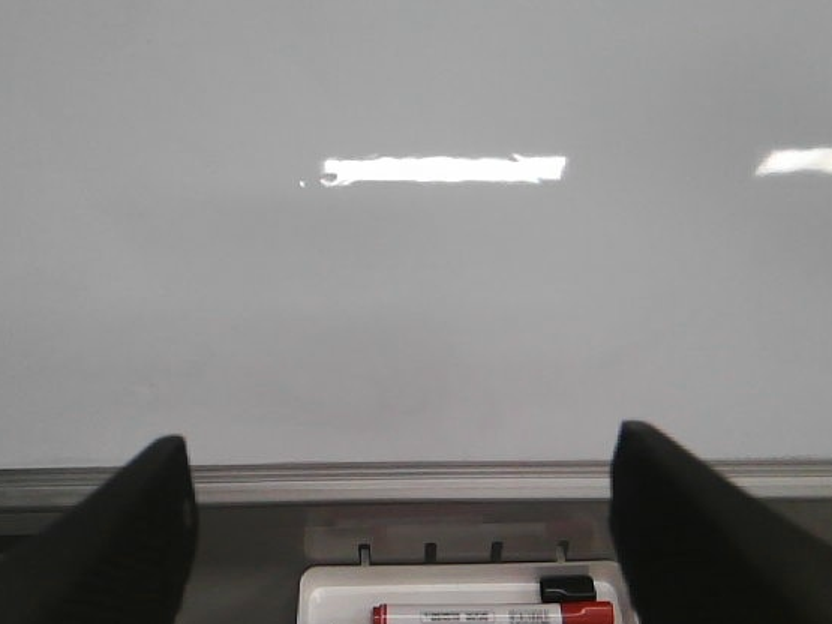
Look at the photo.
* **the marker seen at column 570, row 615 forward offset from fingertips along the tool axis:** 0.238 m.
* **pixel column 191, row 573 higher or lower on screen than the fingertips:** Lower.
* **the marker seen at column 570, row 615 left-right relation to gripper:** Right.
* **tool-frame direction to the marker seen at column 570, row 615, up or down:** Down.
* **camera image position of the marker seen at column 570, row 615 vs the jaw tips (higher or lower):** Lower.
